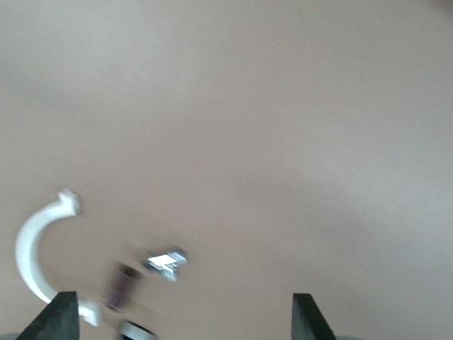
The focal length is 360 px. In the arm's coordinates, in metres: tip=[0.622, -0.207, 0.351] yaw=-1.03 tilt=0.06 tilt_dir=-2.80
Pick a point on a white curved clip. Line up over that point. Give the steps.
White curved clip: pixel (26, 247)
Going straight down, the gripper lands at: (203, 184)
Gap right in the image ~ -0.263 m
Gap up in the image ~ -0.090 m
Image right, in the arm's axes = (cos(yaw), sin(yaw)) = (cos(-1.03), sin(-1.03)) = (0.515, -0.857)
Image up, in the arm's axes = (-sin(yaw), cos(yaw)) = (0.857, 0.515)
Move = gap right * image right + gap up * image up = -0.263 * (0.515, -0.857) + (-0.090) * (0.857, 0.515) = (-0.213, 0.179) m
Goal = tip + move = (0.622, -0.207) + (-0.213, 0.179) = (0.409, -0.028) m
Distance to move = sqrt((-0.213)**2 + 0.179**2) = 0.278 m
Lined up to begin with (within 0.02 m)? 0.278 >= 0.02, so no
